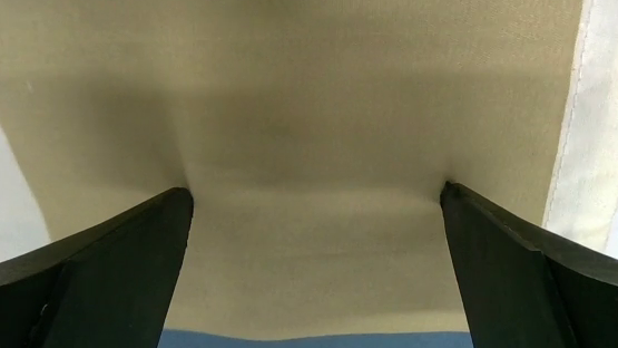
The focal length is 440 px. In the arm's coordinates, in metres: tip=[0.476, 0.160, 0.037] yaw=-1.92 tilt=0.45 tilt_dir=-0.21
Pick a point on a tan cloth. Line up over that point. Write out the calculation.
Tan cloth: pixel (309, 35)
Going straight down, the gripper lands at: (317, 187)
Gap right in the image ≈ -0.001 m
Gap up in the image ≈ 0.053 m
Image right, in the arm's axes = (cos(yaw), sin(yaw)) = (cos(-1.92), sin(-1.92)) = (-0.342, -0.940)
Image up, in the arm's axes = (-sin(yaw), cos(yaw)) = (0.940, -0.342)
Move = gap right * image right + gap up * image up = -0.001 * (-0.342, -0.940) + 0.053 * (0.940, -0.342) = (0.050, -0.017) m
New position = tip + move = (0.476, 0.160) + (0.050, -0.017) = (0.526, 0.143) m
Length of the move = sqrt(0.050^2 + (-0.017)^2) = 0.053 m
Already lined up (within 0.02 m)? 0.053 >= 0.02, so no
